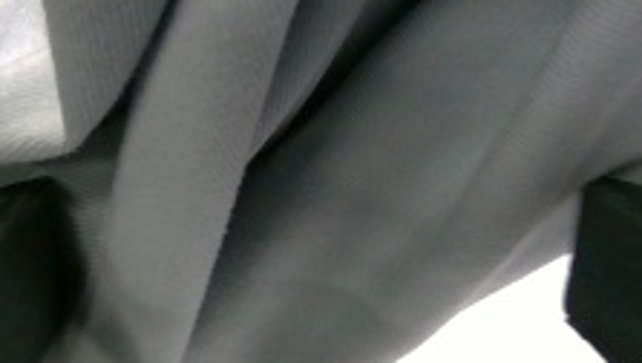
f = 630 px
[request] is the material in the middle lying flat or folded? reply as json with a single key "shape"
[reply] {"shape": "folded"}
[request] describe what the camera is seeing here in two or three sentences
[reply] a grey piece of fabric fills most of the view, bunched into soft folds and slightly blurry. dark gripper fingers poke in at the left and right edges. there are bright white areas in the top left and bottom right corners.
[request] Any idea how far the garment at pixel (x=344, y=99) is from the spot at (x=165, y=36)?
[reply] 3.4 cm
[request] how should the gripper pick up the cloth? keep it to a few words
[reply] pinch a raised fold gently
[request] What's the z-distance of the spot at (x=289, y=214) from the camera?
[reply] 10.9 cm
